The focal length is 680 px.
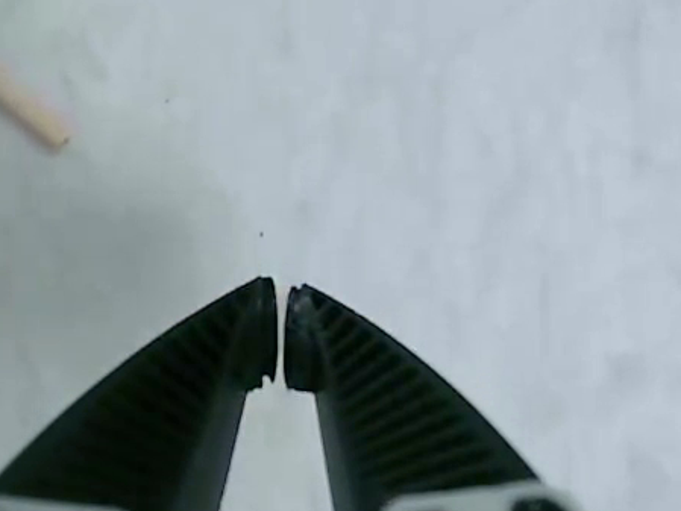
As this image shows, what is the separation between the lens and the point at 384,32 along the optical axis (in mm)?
184

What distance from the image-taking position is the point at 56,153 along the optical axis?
0.593ft

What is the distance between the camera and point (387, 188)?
185 millimetres

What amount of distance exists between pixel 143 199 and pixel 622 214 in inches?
5.09

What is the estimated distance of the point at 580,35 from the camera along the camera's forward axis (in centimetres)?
18.7

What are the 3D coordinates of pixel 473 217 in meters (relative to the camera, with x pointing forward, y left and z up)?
(0.186, -0.036, 0.010)

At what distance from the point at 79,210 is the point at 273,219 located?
0.052 m

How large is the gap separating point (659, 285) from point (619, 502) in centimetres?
5.8

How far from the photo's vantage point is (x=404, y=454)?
0.094 meters

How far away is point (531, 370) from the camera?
0.186 meters

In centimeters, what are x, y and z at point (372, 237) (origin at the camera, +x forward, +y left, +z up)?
(18.4, -0.9, 0.5)

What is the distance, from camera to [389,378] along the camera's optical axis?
4.34 inches

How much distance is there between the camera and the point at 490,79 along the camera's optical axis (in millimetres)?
186

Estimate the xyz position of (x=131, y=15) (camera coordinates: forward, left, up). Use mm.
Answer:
(181, 57, 65)

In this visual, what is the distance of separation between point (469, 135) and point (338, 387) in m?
0.100

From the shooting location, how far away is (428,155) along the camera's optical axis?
185 mm

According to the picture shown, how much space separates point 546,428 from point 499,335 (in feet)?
0.089

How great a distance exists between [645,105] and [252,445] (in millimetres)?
140
